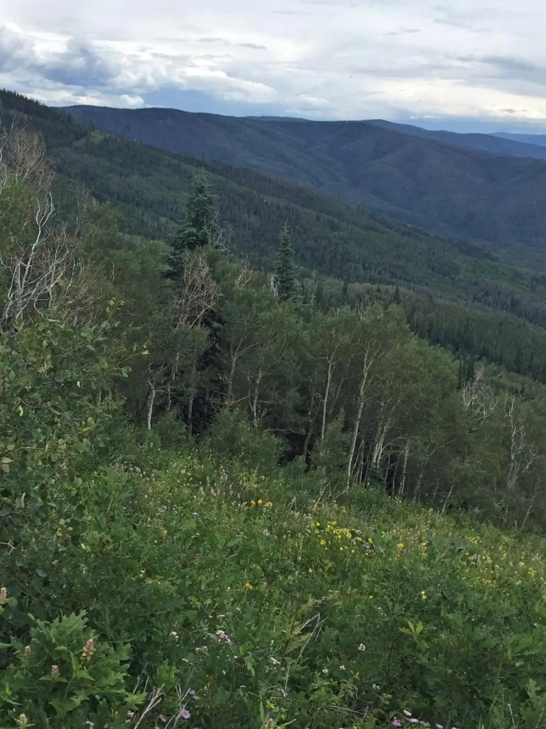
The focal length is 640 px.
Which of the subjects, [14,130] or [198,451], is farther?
[14,130]

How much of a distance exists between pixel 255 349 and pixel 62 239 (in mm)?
12631

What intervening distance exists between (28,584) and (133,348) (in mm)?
1840

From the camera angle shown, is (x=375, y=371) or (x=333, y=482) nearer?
(x=333, y=482)

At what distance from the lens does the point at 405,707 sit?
472cm

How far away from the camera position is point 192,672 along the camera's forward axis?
373cm

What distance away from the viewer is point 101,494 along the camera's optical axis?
631cm

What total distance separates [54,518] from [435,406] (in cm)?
4285

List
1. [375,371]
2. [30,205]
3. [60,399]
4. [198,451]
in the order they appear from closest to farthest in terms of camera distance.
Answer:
[60,399], [198,451], [30,205], [375,371]

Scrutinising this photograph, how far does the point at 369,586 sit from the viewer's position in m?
6.81

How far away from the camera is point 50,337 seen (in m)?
4.23

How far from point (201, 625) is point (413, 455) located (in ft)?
145

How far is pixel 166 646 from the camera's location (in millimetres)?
4027

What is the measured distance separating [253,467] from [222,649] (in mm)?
13822

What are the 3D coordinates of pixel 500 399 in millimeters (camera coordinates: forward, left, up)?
(63353, -22475, -3544)

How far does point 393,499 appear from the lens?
1952 centimetres

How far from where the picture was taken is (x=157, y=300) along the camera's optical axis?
1304 inches

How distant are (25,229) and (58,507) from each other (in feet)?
81.7

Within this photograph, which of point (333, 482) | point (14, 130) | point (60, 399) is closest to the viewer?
point (60, 399)

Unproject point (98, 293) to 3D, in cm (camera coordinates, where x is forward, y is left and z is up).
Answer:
(2549, 704, 285)

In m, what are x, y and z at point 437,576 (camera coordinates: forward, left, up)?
(5.81, -1.50, -1.94)

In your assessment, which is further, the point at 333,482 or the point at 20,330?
the point at 333,482

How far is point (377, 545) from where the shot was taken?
338 inches
